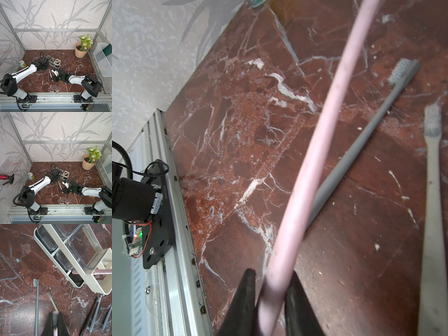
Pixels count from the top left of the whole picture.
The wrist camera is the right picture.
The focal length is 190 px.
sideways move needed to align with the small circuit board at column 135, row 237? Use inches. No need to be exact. left: 9 in
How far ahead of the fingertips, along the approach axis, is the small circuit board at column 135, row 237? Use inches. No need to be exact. 7 in
